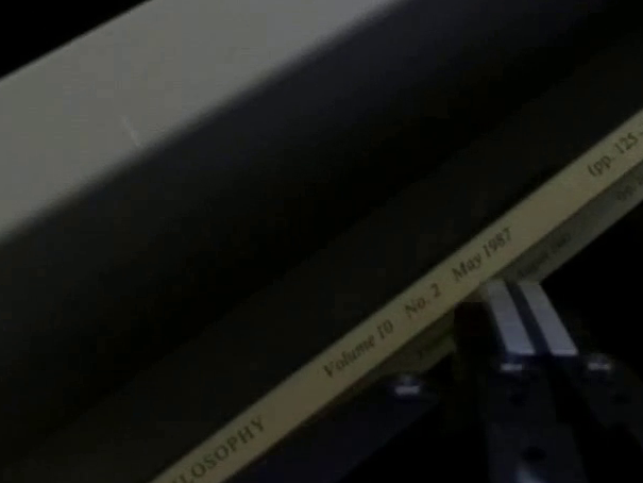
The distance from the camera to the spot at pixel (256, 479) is 0.10 m.
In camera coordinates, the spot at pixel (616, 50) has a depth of 0.48 m.
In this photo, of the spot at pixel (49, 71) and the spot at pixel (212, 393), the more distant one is the spot at pixel (212, 393).
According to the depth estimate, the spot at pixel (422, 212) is 0.45 m from the camera.
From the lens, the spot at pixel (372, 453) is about 0.10 m away.
